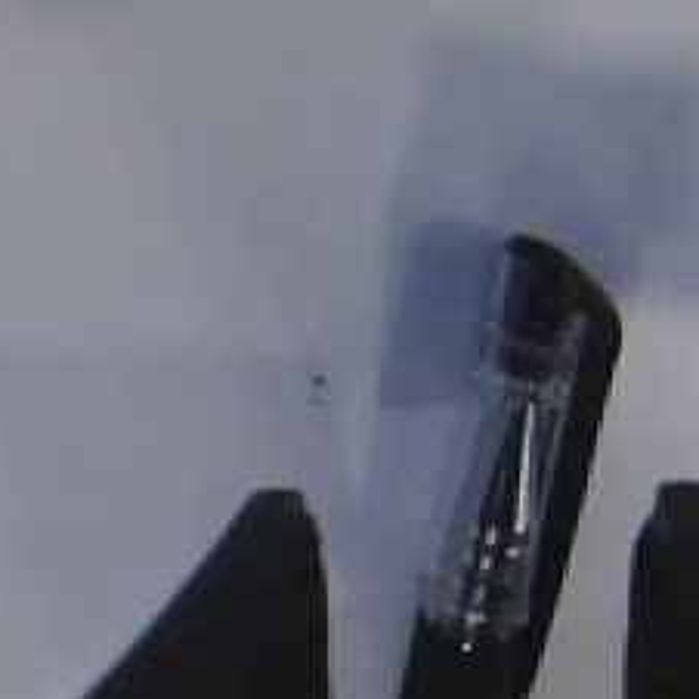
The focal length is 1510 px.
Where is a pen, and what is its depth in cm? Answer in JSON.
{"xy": [527, 400], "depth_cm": 13.5}
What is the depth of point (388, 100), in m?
0.135
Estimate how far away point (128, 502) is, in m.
0.142
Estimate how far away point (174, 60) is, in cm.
13.2
